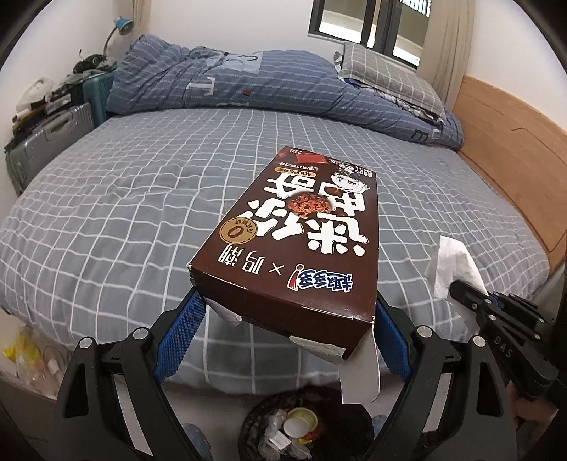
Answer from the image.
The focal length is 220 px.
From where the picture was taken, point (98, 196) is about 30.0 cm away.
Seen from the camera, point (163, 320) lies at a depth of 7.9 cm.
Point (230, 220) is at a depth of 12.0 cm.
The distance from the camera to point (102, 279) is 20.4 cm.
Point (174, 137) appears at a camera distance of 54.8 cm.
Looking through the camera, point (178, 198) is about 32.8 cm away.
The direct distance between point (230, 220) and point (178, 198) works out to 25.6 cm.
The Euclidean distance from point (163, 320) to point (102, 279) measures 21.8 cm.
